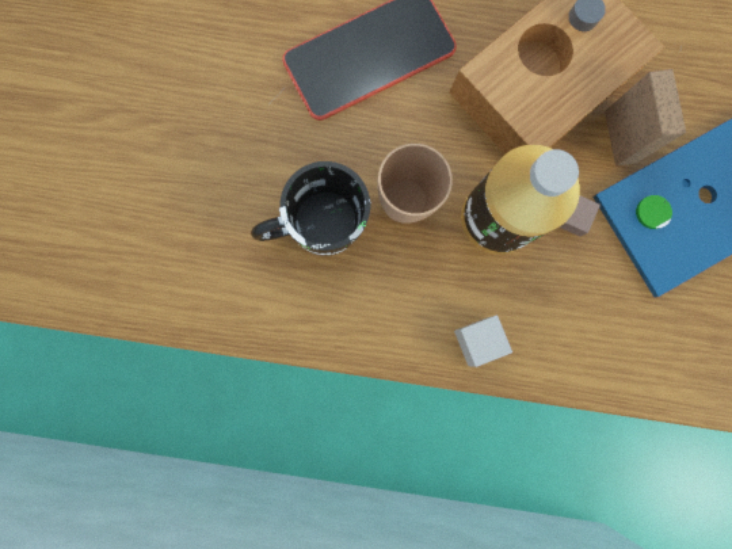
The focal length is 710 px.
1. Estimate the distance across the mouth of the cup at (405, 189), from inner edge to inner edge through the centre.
5.6 centimeters
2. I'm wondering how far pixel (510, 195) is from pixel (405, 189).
14.7 centimeters
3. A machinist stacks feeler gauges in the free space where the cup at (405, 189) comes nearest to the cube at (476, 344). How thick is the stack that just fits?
10.0 centimeters
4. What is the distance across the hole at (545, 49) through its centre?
4.9 centimeters
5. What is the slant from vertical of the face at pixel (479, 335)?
90 deg
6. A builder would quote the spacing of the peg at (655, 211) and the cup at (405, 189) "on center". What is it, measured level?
22.6 centimeters
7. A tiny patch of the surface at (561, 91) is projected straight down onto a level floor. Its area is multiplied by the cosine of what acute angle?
0 deg
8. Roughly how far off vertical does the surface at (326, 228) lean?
90 deg
